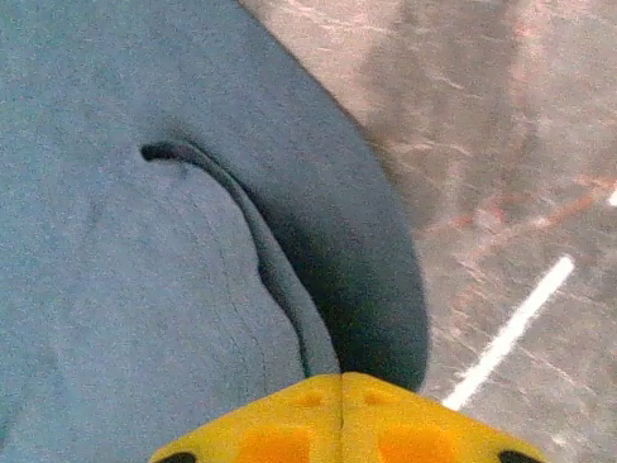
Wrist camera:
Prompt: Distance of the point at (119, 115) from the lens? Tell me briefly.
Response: That's 5.9 in.

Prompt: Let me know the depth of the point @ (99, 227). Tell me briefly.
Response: It's roughly 6.4 in from the lens.

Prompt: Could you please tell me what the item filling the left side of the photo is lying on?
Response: A mottled grey-brown surface

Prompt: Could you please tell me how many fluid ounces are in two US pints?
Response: 32 US fluid ounces

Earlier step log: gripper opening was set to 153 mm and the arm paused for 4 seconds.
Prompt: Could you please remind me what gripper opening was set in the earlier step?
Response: The gripper opening was set to 153 mm.

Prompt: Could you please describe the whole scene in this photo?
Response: A large piece of blue-grey cloth with a folded edge covers the left side of the view, lying on a mottled grey-brown surface with reddish streaks and white marks. The yellow jaws of a gripper reach in from the bottom edge.

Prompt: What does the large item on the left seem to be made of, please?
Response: Fabric

